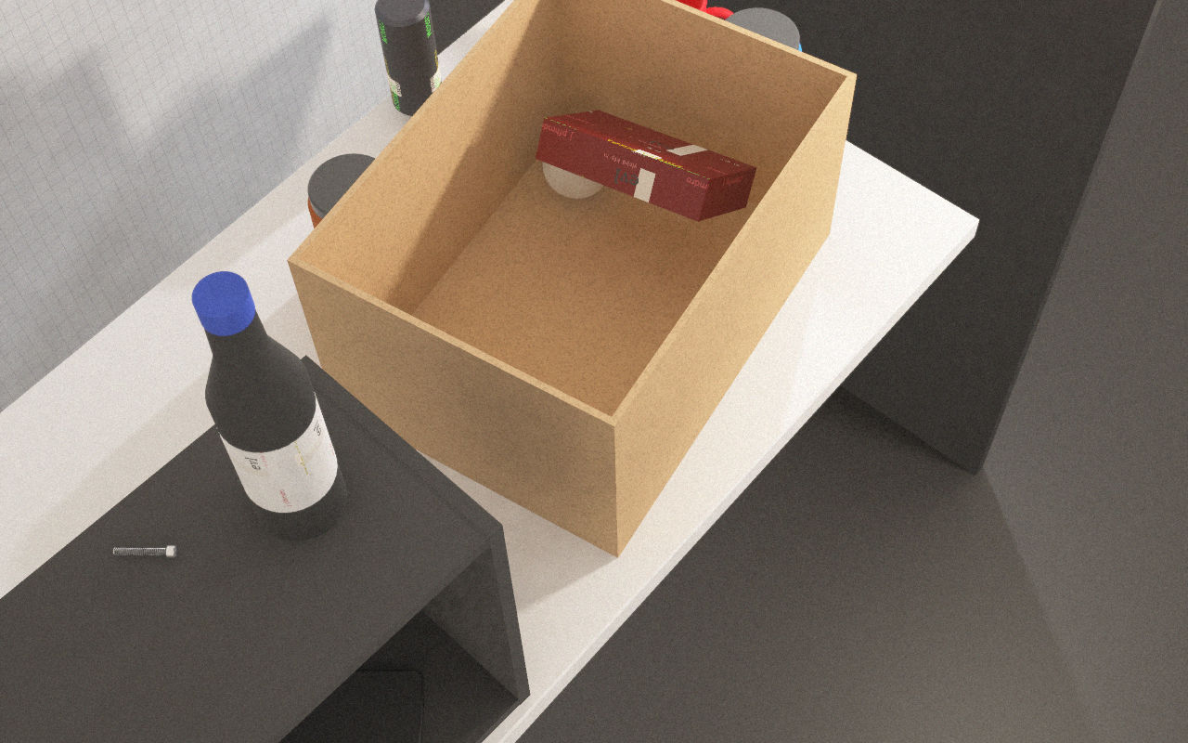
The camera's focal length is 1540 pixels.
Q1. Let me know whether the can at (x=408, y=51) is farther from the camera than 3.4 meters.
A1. no

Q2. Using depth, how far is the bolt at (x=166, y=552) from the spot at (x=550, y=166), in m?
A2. 0.63 meters

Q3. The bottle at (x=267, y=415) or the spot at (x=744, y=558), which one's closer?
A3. the bottle at (x=267, y=415)

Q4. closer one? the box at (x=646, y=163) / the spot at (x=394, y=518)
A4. the spot at (x=394, y=518)

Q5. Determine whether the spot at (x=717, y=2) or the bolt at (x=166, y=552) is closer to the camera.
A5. the bolt at (x=166, y=552)

